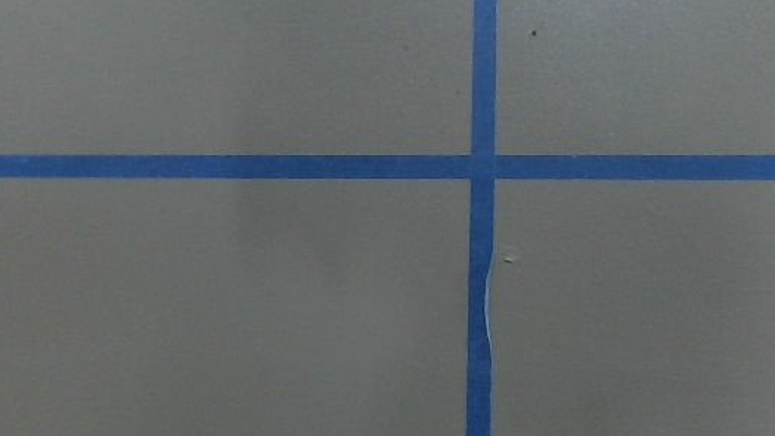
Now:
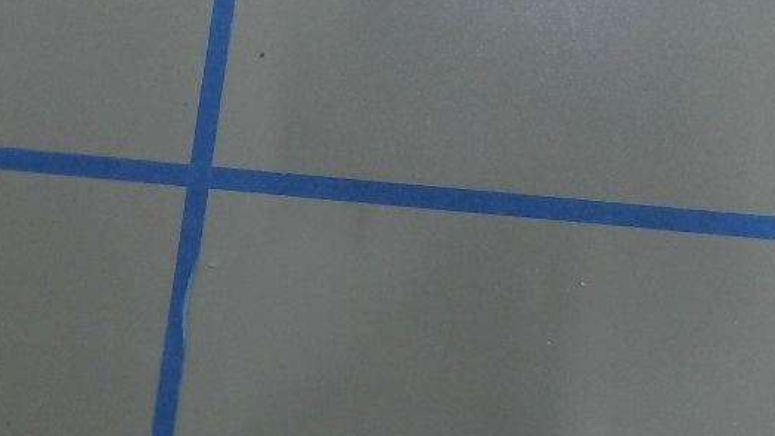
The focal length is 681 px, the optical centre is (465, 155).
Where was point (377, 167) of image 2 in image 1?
[673, 140]
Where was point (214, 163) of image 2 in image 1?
[497, 151]
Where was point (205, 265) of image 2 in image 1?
[502, 260]
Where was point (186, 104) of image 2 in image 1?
[459, 92]
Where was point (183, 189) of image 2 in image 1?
[467, 182]
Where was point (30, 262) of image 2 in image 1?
[312, 273]
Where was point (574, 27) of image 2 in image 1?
out of view
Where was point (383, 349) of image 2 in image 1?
[708, 335]
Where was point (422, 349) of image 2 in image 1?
[752, 331]
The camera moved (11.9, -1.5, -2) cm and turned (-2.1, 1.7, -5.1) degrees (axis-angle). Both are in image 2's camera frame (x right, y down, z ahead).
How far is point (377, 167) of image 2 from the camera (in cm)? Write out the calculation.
Match in image 1: (673, 140)
Lens distortion: small
With the camera's turn undone = (673, 140) rotated by (2.1, -1.7, 5.1) degrees = (653, 133)
Shift in x = 653 − 377 = 276 px
Pixels from centre = 653 − 465 = 188 px
Depth = (focal length × move right − pixels from centre × move ahead) / shift = (681 × 11.9 − 188 × (-2)) / 276 = (8103.9 − (-376)) / 276 = 8479.9 / 276 = 30.7 cm
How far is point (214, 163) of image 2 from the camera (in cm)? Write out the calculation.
Match in image 1: (497, 151)
Lens distortion: small
With the camera's turn undone = (497, 151) rotated by (2.1, -1.7, 5.1) degrees = (478, 128)
Shift in x = 478 − 214 = 264 px
Pixels from centre = 478 − 465 = 13 px
Depth = (focal length × move right − pixels from centre × move ahead) / shift = (681 × 11.9 − 13 × (-2)) / 264 = (8103.9 − (-26)) / 264 = 8129.9 / 264 = 30.8 cm
